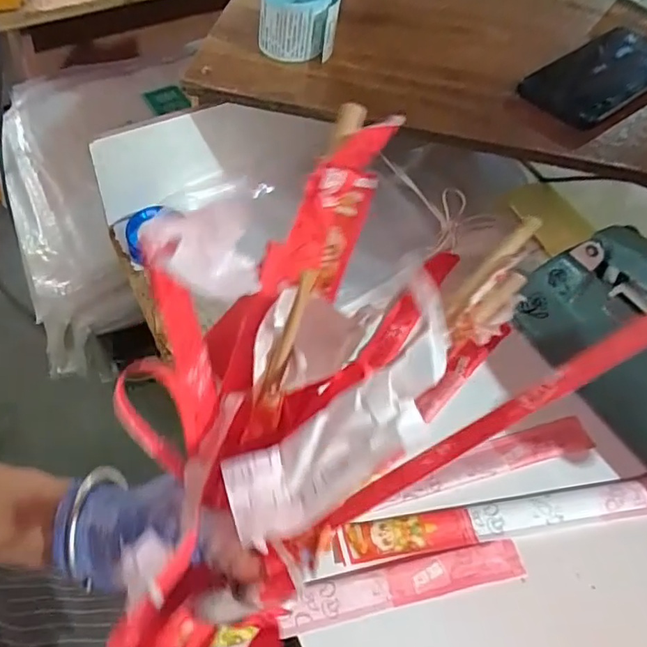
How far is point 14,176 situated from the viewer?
807 mm

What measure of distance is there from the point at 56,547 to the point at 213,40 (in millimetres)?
493

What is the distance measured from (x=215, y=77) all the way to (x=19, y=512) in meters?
0.414

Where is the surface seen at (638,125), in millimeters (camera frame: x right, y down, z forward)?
(271, -179, 530)

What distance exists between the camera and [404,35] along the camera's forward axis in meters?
0.564

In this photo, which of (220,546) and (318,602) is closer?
(220,546)

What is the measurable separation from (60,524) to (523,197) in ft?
1.928

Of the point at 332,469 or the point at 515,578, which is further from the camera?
the point at 515,578

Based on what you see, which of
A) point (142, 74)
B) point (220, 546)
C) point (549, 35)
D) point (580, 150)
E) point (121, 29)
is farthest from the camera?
point (121, 29)

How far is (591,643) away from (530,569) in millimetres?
57

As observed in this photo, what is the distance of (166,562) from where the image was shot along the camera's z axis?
0.200 meters

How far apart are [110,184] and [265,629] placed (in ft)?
1.476

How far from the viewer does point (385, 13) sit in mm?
594

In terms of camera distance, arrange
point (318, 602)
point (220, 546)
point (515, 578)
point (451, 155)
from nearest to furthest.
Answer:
point (220, 546), point (318, 602), point (515, 578), point (451, 155)

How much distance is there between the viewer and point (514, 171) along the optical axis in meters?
0.703

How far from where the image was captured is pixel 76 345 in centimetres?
71.0

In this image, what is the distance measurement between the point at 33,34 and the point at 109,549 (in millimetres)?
1015

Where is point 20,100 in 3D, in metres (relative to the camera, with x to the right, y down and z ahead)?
(-0.571, -0.420, 0.898)

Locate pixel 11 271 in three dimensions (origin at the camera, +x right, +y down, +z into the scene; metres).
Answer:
(-0.763, -0.126, 1.180)

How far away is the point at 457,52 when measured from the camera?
0.558 meters

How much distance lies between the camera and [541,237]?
2.160 feet

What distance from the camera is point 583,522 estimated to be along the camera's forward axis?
1.573ft

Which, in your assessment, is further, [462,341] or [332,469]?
[462,341]
